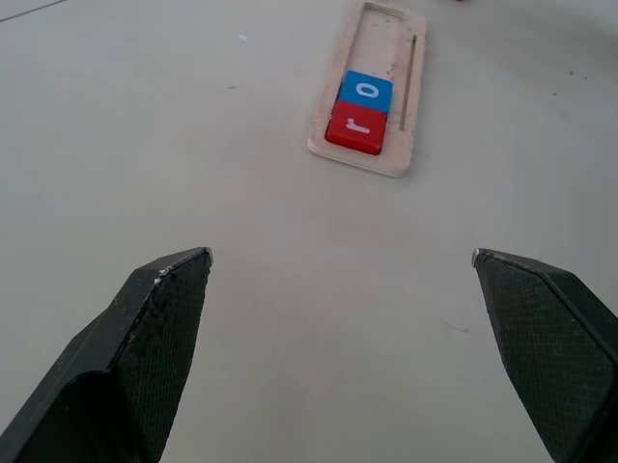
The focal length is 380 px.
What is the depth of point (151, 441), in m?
0.065
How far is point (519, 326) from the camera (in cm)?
8.1
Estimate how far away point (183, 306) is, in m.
0.080
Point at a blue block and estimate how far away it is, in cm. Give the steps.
Pixel: (365, 91)
Opposite edges: (343, 84), (391, 98)
Size in pixels = √((391 − 343)² + (98 − 84)²) = 50 px
Physical size ≈ 3.1 cm
Depth = focal length × physical size / size in pixels = 380 × 3.1 / 50 = 23.6 cm
